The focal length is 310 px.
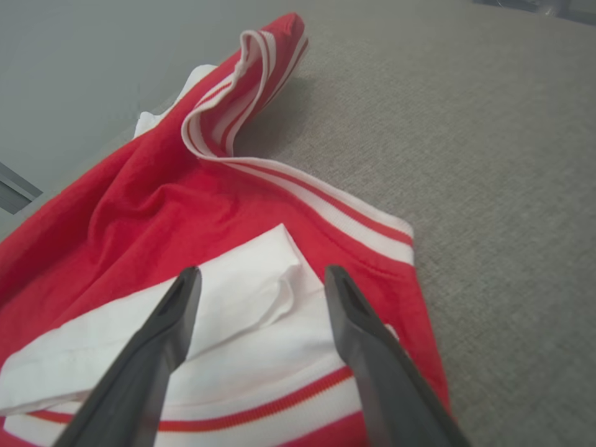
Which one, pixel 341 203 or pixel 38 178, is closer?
pixel 341 203

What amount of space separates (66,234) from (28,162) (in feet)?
1.590

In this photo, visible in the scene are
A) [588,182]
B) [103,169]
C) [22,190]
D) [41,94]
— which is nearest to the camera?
[588,182]

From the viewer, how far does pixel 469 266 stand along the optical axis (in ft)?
0.354

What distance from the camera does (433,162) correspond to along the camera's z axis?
138 mm

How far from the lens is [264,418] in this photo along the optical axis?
7.7cm

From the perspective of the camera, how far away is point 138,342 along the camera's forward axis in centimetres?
6.6

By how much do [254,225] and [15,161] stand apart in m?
0.567

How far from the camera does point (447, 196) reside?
0.414ft

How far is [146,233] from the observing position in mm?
145

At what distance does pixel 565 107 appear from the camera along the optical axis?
0.139m

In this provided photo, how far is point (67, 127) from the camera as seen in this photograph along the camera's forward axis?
47.2 centimetres

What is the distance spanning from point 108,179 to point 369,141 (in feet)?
0.427

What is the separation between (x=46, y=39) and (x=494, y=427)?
1.954 ft

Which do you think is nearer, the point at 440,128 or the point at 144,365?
the point at 144,365

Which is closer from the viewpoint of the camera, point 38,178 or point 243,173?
point 243,173

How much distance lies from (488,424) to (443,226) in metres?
0.064

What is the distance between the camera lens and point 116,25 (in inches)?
16.81

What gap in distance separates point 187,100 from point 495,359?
0.159 m

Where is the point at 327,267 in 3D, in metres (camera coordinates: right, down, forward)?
(0.010, 0.015, 0.102)

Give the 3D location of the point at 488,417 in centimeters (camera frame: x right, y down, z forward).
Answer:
(5.0, 5.1, 8.2)

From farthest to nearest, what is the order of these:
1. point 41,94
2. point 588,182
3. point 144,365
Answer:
point 41,94 > point 588,182 > point 144,365

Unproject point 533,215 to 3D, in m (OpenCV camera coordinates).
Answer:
(0.080, -0.002, 0.113)
